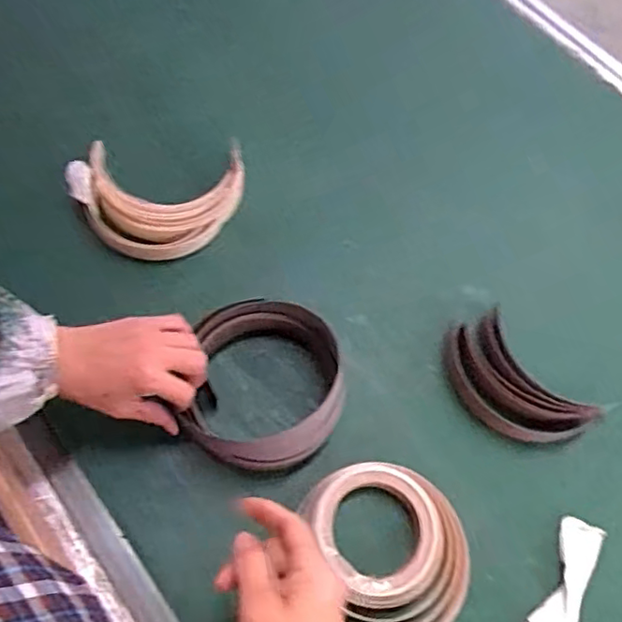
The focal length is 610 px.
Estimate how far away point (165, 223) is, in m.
0.606
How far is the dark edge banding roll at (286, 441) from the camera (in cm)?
55.4
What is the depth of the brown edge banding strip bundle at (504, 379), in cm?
57.1
